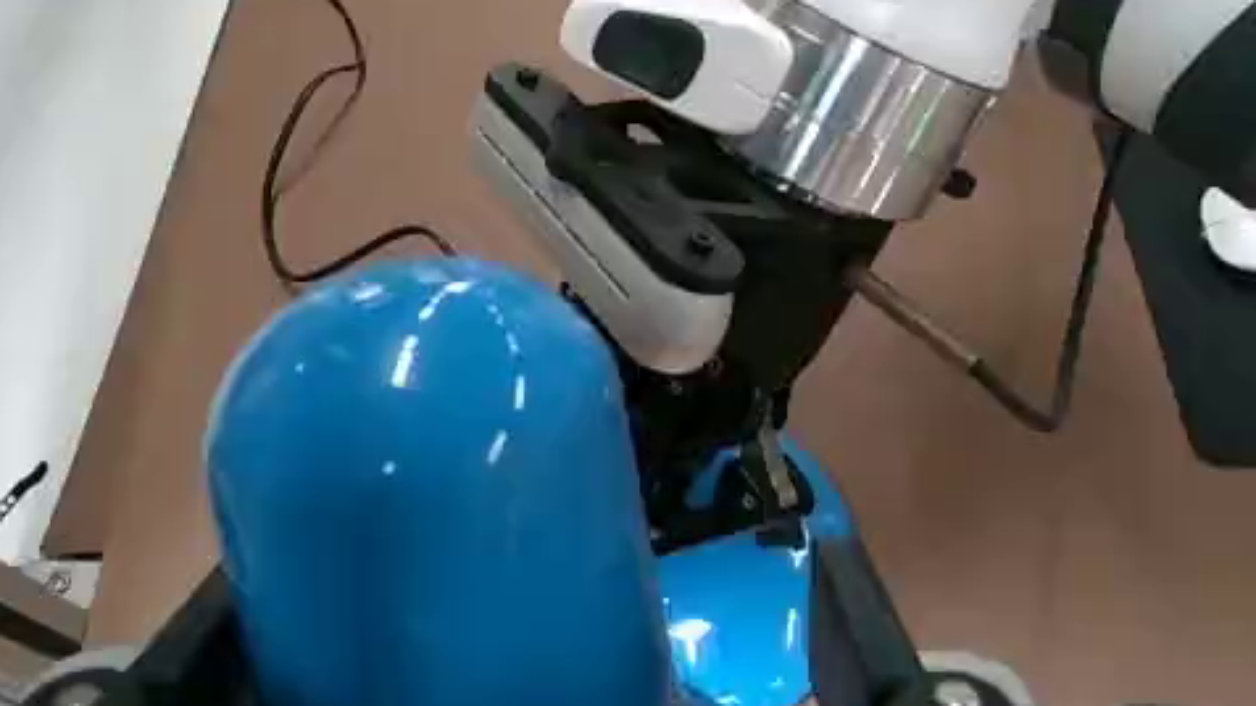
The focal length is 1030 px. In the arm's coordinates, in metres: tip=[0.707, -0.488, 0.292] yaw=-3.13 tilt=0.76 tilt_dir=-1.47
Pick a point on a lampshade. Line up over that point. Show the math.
Lampshade: pixel (438, 509)
Going straight down, the gripper lands at: (558, 564)
Offset right in the picture ≈ -0.005 m
Offset up in the picture ≈ -0.011 m, ignoring height (the point only appears above the landing spot because of the viewpoint)
Picture right, in the arm's axes = (cos(yaw), sin(yaw)) = (cos(-3.13), sin(-3.13)) = (-1.000, -0.012)
Picture up, in the arm's axes = (-sin(yaw), cos(yaw)) = (0.012, -1.000)
Move = offset right × picture right + offset up × picture up = -0.005 × (-1.000, -0.012) + (-0.011) × (0.012, -1.000) = (0.005, 0.011) m
New position = tip + move = (0.707, -0.488) + (0.005, 0.011) = (0.712, -0.477) m
Length of the move = √(0.005² + 0.011²) = 0.012 m
Lined up before the move (within 0.02 m)? 0.012 < 0.02, so yes
